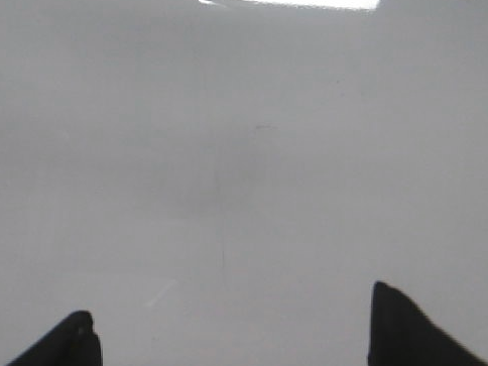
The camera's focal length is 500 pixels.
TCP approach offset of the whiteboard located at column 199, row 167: 21.8 centimetres
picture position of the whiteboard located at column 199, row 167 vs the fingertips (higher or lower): higher
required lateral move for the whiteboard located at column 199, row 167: left
